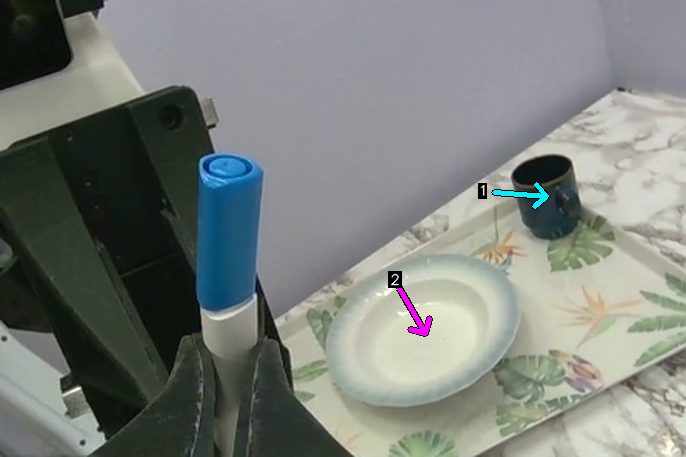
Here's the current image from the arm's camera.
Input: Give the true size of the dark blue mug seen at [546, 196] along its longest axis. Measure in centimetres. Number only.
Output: 9.6
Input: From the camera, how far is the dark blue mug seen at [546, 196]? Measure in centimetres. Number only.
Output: 65.2
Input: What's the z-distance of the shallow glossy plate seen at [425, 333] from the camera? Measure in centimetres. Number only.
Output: 65.9
